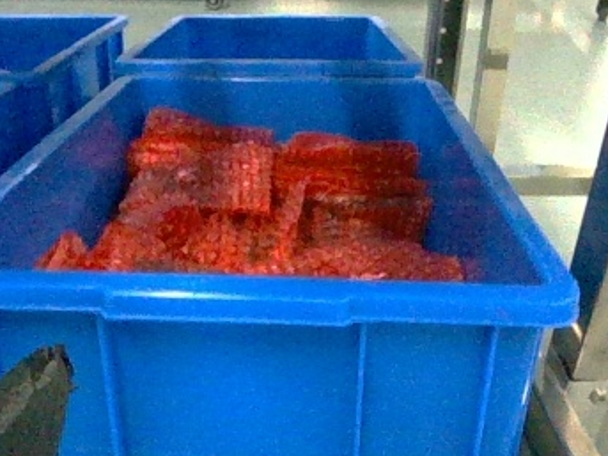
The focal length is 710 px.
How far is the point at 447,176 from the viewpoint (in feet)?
2.066

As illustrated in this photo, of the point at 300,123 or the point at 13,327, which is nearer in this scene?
the point at 13,327

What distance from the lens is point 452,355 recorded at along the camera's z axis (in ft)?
1.208

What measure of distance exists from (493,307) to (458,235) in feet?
0.771

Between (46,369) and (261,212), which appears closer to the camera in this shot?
(46,369)

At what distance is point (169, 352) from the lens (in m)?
0.369

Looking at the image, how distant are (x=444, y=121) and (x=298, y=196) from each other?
155mm

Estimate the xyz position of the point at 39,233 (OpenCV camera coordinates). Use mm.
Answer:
(-193, 4, 513)

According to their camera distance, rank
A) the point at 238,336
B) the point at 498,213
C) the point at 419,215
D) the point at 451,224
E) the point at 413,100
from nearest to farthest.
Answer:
the point at 238,336, the point at 498,213, the point at 451,224, the point at 419,215, the point at 413,100

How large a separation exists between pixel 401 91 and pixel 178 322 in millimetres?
508

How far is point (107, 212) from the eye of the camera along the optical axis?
672 mm

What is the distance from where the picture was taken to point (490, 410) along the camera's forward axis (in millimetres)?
385

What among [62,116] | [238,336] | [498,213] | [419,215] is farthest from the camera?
[62,116]

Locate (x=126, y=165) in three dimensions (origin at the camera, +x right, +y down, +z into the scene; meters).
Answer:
(-0.185, -0.065, 0.737)

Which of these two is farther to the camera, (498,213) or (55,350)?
(498,213)

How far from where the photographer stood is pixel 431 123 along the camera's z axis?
726mm

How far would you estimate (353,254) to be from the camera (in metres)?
0.539

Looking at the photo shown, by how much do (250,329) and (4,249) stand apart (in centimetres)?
19.1

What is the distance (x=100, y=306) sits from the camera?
0.348m

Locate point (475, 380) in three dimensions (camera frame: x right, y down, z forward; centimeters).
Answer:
(9.0, 8.0, 37.6)

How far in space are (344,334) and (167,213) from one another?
0.908 feet

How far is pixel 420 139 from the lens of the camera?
2.539 ft

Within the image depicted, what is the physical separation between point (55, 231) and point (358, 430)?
0.952 feet
